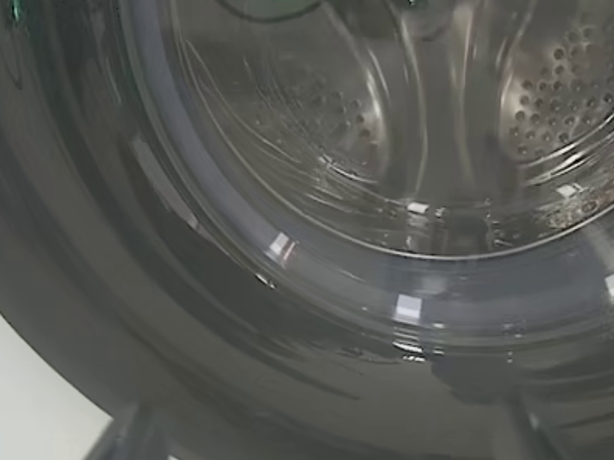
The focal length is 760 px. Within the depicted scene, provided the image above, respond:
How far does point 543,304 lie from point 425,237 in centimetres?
6.9

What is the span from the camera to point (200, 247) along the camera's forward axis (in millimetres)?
355

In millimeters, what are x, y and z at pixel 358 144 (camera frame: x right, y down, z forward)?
(26, -40, 381)

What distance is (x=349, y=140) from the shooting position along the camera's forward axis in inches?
14.98

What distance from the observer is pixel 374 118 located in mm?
377

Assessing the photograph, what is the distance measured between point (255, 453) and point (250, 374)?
1.67 inches

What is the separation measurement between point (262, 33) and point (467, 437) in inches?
8.25

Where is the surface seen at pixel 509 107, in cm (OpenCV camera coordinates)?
(9.7, -5.7, 37.1)

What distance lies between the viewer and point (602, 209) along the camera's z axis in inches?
14.88

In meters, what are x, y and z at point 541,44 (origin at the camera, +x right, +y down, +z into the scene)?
(0.107, -0.084, 0.356)

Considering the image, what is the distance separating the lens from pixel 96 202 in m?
0.335

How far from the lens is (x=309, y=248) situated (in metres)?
0.385

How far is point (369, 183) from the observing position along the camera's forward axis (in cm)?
38.7

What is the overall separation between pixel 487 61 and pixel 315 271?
5.07 inches

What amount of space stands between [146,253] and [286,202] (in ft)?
0.247

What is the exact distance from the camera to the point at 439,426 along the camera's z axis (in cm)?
35.7

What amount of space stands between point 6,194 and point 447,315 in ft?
0.694

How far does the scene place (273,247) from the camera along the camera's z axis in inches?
14.94
